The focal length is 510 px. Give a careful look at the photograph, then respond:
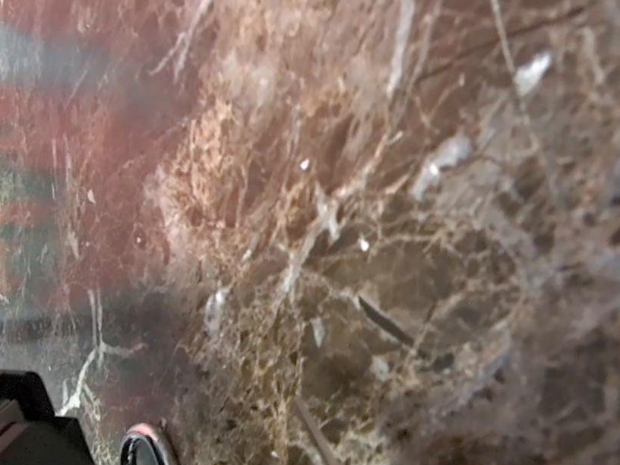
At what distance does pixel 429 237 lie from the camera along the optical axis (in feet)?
0.315

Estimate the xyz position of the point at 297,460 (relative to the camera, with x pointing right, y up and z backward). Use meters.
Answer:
(-0.003, -0.055, -0.128)

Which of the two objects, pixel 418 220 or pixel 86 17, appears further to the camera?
pixel 86 17

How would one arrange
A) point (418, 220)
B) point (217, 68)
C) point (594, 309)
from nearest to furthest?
point (594, 309)
point (418, 220)
point (217, 68)

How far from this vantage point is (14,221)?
12.89 inches

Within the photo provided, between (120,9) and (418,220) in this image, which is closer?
(418,220)

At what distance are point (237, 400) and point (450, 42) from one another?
0.351ft

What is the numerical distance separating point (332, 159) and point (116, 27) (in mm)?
127

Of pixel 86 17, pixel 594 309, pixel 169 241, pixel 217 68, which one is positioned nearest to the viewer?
pixel 594 309

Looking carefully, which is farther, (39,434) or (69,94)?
(69,94)

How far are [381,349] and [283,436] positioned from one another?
4.4cm

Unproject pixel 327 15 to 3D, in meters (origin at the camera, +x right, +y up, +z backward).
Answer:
(0.005, 0.044, -0.117)

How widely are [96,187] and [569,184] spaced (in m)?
0.197

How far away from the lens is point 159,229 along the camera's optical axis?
0.603 ft

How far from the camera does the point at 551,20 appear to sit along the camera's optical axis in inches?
3.07

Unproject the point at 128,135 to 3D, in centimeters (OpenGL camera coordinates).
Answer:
(-6.4, 3.2, -20.0)

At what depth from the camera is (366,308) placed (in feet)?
0.358

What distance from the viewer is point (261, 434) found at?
0.141m

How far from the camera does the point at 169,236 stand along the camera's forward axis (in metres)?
0.178

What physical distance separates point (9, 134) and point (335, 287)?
279mm

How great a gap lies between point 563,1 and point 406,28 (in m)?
0.031

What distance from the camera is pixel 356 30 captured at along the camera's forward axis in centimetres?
11.0

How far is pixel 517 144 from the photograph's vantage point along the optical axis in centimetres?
8.2
